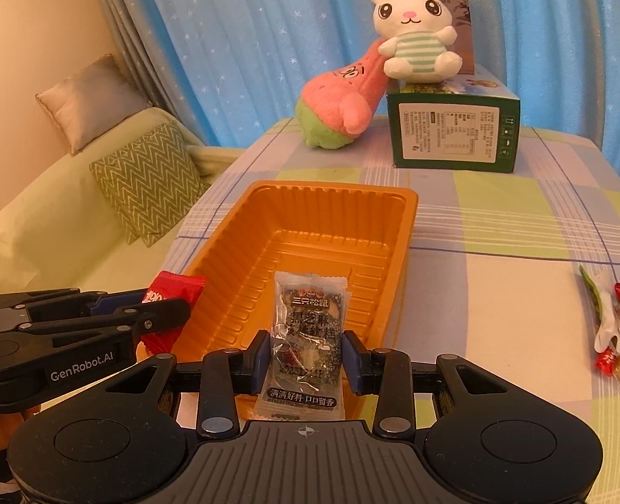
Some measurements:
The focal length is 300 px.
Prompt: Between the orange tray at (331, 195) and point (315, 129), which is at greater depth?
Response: point (315, 129)

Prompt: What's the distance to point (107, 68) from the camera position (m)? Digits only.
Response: 1.026

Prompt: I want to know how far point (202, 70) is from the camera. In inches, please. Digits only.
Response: 41.0

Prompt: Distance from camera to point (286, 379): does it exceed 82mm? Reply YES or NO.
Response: YES

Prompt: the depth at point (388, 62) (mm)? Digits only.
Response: 366

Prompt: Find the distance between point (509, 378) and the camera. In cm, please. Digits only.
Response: 21.5

